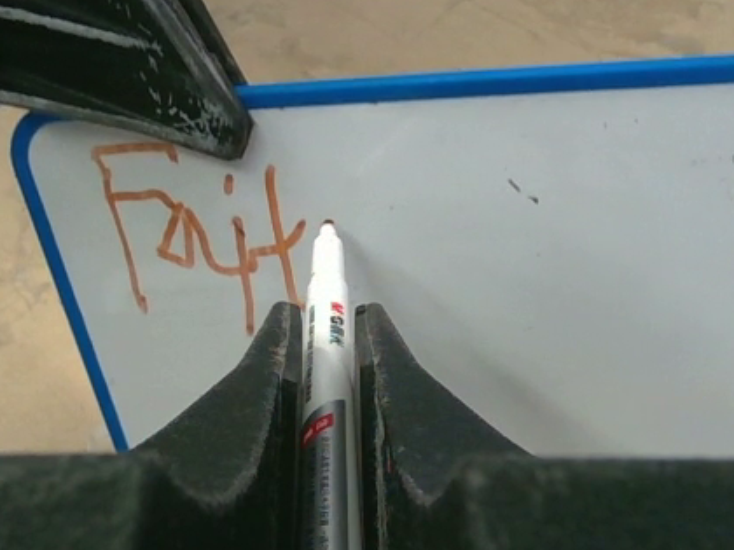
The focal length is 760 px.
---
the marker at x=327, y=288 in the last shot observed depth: 15.8cm
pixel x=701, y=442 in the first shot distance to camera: 23.9cm
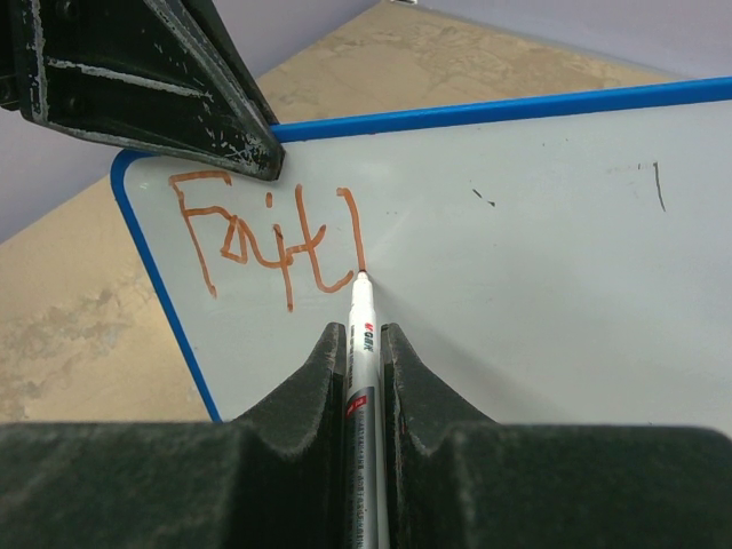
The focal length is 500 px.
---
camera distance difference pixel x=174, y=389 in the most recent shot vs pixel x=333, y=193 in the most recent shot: 18.8cm
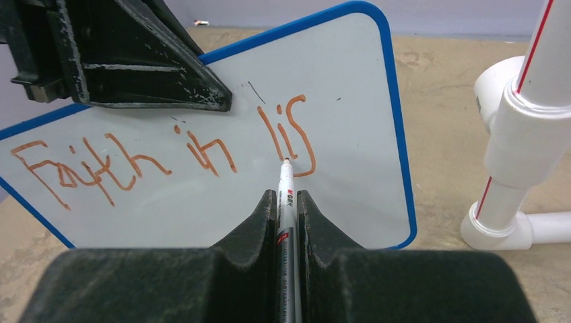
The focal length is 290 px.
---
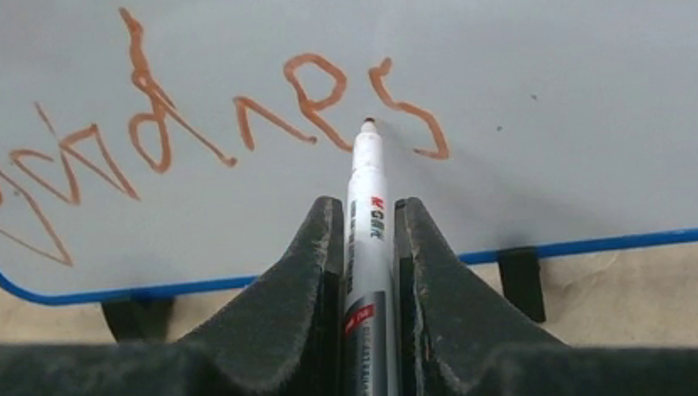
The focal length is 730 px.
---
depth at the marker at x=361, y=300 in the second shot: 17.1cm
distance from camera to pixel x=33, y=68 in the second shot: 16.1cm
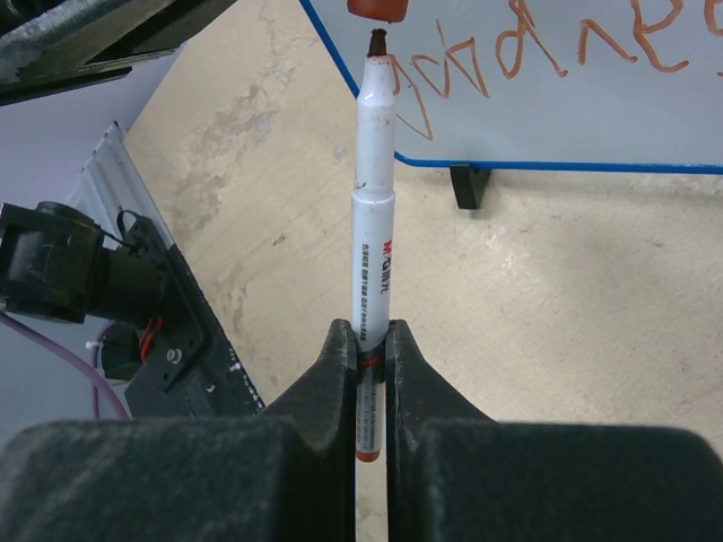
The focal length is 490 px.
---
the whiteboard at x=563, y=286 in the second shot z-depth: 19.3cm
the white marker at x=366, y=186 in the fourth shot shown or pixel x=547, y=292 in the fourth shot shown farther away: pixel x=547, y=292 in the fourth shot shown
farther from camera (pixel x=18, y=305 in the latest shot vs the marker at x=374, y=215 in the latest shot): pixel x=18, y=305 in the latest shot
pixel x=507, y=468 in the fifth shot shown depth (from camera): 3.2cm
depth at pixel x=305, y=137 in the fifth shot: 43.2cm
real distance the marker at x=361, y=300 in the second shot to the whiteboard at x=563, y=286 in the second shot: 8.2cm
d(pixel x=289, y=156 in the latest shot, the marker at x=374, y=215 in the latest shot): 34.9cm
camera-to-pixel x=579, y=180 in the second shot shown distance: 17.0cm
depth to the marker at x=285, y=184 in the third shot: 16.5cm
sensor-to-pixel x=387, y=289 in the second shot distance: 21.1cm
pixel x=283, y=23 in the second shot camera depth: 66.8cm
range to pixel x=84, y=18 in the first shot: 18.7cm
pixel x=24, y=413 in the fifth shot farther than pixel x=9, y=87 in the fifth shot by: 49.3cm
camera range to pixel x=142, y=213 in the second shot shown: 21.2cm
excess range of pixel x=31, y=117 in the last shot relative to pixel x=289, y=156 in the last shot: 16.8cm
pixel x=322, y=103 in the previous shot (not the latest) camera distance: 21.5cm
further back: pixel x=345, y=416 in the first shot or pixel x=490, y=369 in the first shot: pixel x=490, y=369 in the first shot
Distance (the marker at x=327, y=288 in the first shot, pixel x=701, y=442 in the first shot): 14.6cm
